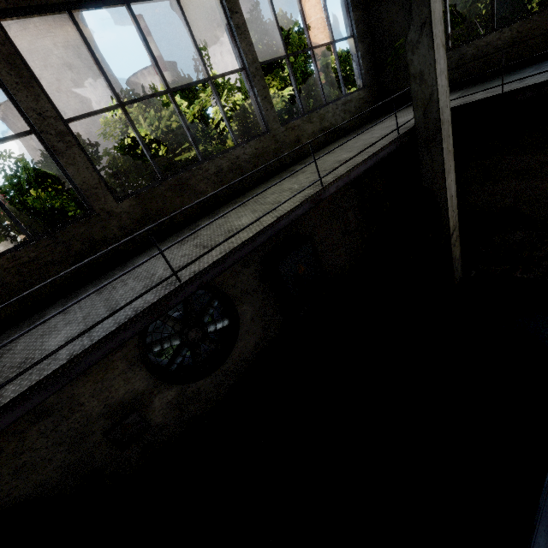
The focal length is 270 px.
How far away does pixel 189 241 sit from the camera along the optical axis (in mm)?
4441

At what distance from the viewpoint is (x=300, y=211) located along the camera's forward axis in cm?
408

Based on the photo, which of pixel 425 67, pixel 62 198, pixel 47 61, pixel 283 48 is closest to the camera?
pixel 425 67

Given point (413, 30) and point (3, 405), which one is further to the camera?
point (413, 30)

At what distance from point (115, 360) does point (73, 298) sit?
4.83ft

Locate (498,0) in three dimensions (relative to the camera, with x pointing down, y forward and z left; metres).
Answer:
(-8.14, 8.15, -6.68)

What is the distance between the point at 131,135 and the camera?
10148 millimetres

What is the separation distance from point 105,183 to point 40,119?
1099 mm

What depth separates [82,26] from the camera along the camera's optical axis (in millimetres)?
56688

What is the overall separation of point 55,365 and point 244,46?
6.51m

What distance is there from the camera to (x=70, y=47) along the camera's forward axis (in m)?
54.0

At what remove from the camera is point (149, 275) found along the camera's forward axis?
3.70m

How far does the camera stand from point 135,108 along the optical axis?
1062cm

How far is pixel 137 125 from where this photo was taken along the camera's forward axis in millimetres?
9828

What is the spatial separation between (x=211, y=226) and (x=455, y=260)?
5.77 meters

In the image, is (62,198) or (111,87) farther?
(62,198)

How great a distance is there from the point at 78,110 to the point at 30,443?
71.6 metres

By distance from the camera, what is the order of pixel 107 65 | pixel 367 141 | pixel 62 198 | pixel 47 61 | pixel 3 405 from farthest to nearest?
pixel 107 65, pixel 47 61, pixel 62 198, pixel 367 141, pixel 3 405

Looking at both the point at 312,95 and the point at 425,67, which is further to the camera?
the point at 312,95

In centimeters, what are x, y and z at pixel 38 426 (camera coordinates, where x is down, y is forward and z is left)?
(248, 445, 381)

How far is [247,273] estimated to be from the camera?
21.4ft

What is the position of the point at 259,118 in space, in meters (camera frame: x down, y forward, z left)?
(-3.56, 6.29, 0.32)

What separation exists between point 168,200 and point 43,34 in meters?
75.3
